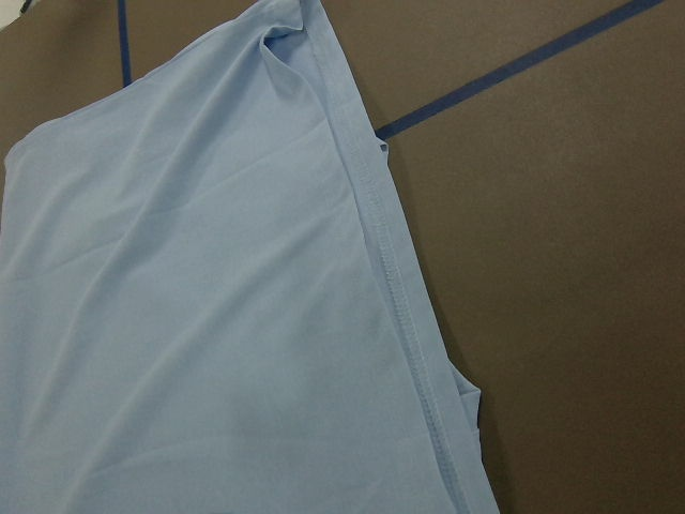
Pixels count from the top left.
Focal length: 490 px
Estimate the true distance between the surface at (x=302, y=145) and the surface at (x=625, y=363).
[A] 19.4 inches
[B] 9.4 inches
[B]

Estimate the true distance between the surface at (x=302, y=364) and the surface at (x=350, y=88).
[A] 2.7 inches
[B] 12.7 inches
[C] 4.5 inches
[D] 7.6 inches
[D]

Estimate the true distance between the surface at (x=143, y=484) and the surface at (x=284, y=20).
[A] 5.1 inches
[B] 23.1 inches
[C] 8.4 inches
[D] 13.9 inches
[D]

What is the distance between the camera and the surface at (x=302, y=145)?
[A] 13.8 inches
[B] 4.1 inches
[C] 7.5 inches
[A]

